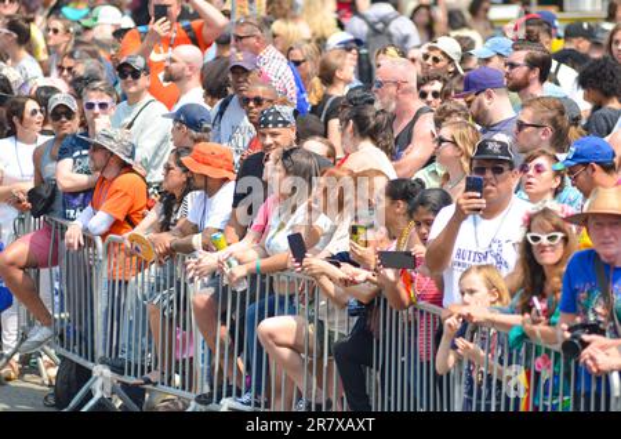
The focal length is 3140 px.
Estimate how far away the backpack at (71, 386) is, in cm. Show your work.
Endpoints: (64, 358), (64, 408)
Physical size: about 34.5 cm
Size in pixels = 408 - 358 = 50 px
Depth = focal length * physical size / size in pixels = 3140 * 34.5 / 50 = 2166.6 cm
